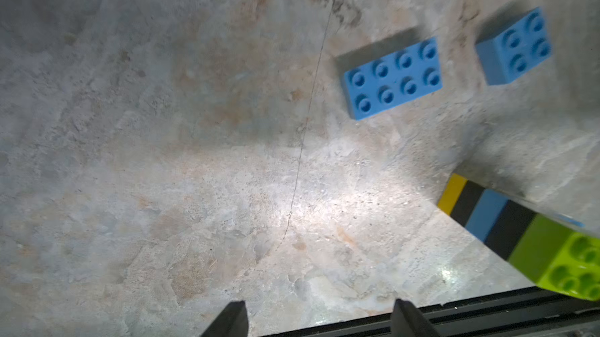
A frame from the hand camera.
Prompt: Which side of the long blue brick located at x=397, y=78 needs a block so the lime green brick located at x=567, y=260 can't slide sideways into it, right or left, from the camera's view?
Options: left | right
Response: right

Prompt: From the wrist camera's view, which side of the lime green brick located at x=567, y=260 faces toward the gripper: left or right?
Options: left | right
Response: left

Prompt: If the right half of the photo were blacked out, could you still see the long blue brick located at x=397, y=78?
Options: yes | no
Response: no

